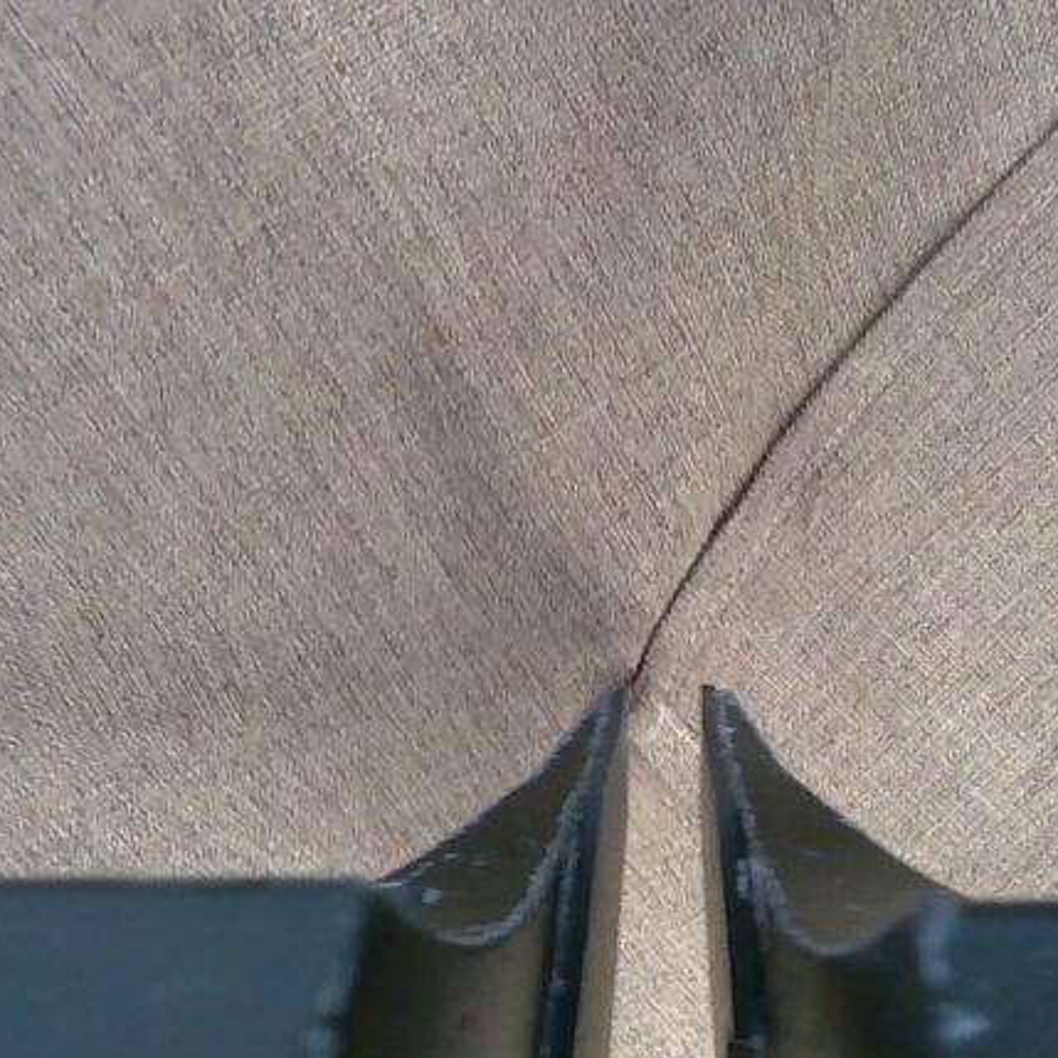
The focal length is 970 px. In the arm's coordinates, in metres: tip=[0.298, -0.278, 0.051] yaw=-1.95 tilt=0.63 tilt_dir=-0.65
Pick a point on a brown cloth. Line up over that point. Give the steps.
Brown cloth: pixel (358, 368)
Going straight down, the gripper lands at: (626, 640)
Error right in the picture ≈ -0.045 m
Error up in the picture ≈ 0.051 m
Picture right, in the arm's axes = (cos(yaw), sin(yaw)) = (cos(-1.95), sin(-1.95)) = (-0.370, -0.929)
Picture up, in the arm's axes = (-sin(yaw), cos(yaw)) = (0.929, -0.370)
Move = error right * picture right + error up * picture up = -0.045 * (-0.370, -0.929) + 0.051 * (0.929, -0.370) = (0.064, 0.023) m
Target = tip + move = (0.298, -0.278) + (0.064, 0.023) = (0.362, -0.255) m
Distance to move = sqrt(0.064^2 + 0.023^2) = 0.068 m
Lined up before the move (within 0.02 m)? 0.068 >= 0.02, so no
